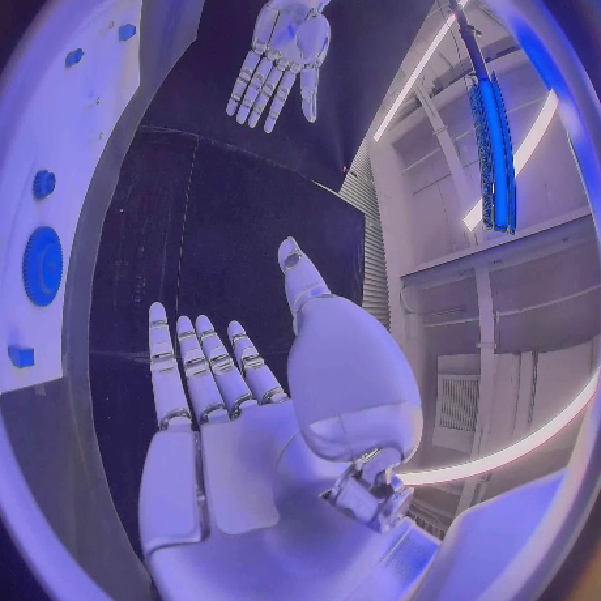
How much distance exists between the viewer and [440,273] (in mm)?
1520

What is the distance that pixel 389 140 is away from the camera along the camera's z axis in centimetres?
198.6

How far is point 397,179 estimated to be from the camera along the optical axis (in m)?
1.89

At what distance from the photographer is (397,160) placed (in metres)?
1.98

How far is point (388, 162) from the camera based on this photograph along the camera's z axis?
1831 millimetres

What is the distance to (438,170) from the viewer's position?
1.79 m

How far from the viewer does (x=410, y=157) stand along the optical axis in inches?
77.27
